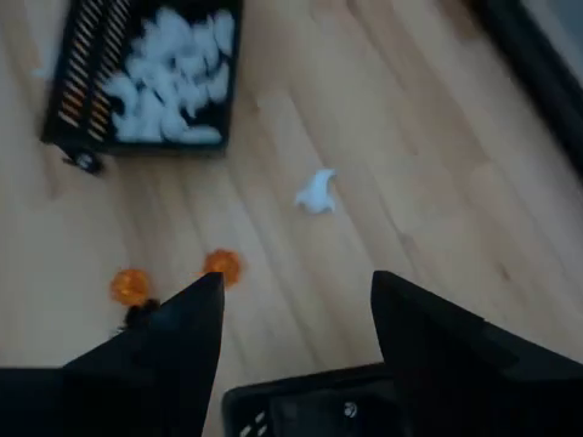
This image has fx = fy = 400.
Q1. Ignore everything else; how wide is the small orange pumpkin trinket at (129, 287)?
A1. That'd be about 2.5 cm.

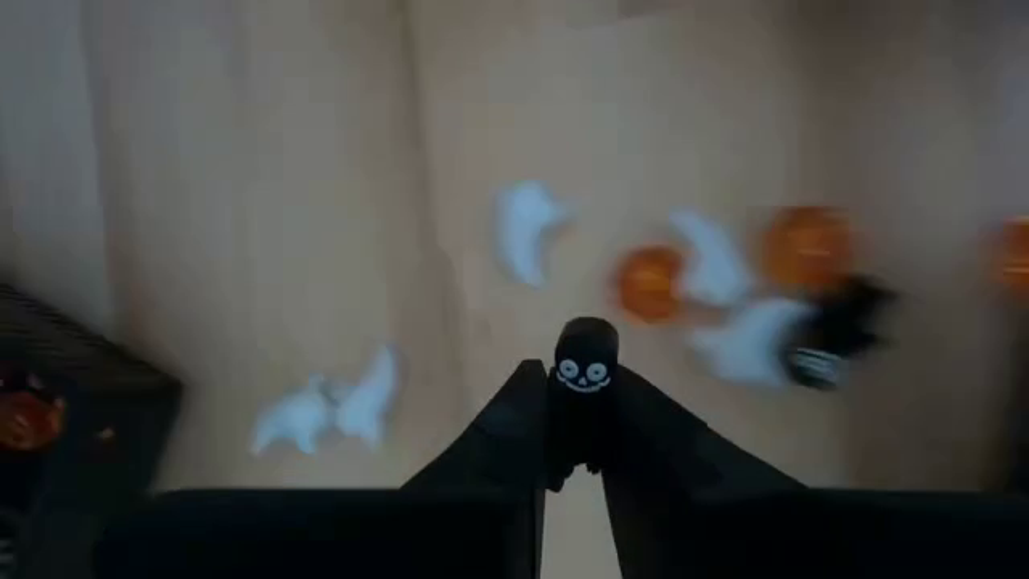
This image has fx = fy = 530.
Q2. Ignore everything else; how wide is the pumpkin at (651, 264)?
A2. That'd be about 1.7 cm.

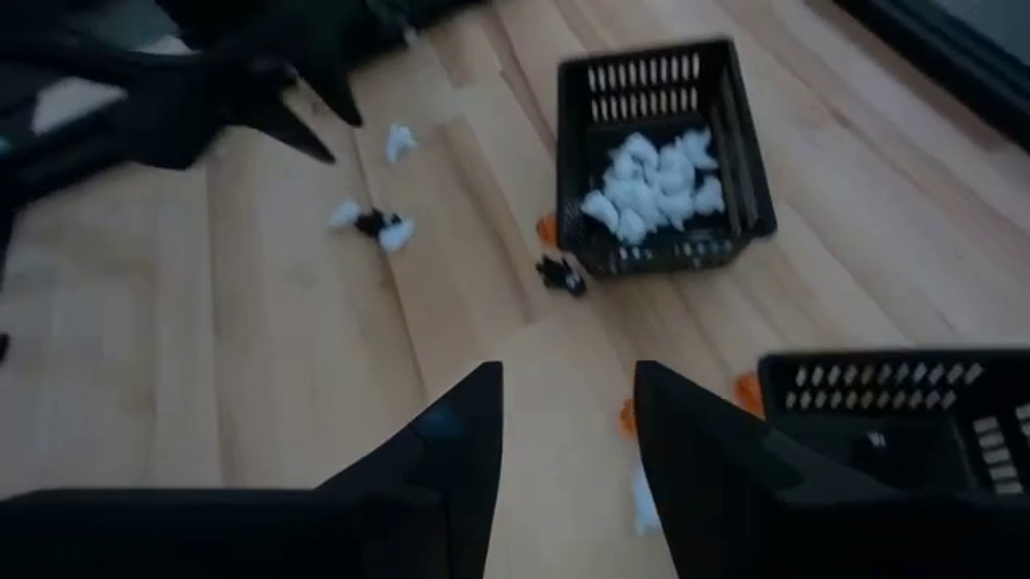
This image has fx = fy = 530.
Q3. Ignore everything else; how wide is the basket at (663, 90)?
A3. That'd be about 11.1 cm.

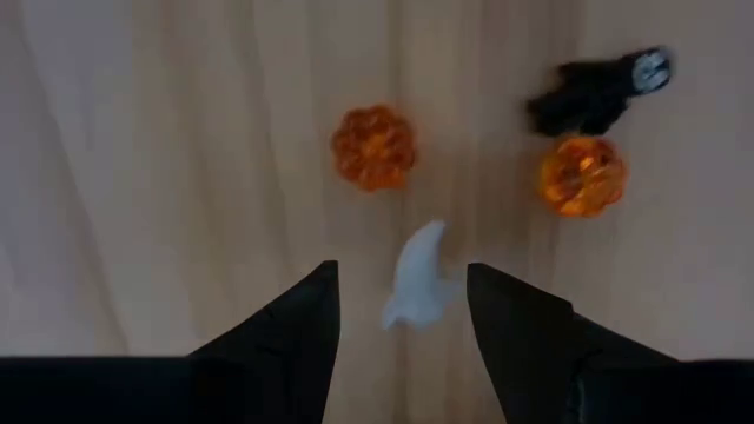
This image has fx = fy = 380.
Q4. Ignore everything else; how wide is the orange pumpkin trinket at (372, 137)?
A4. That'd be about 2.2 cm.

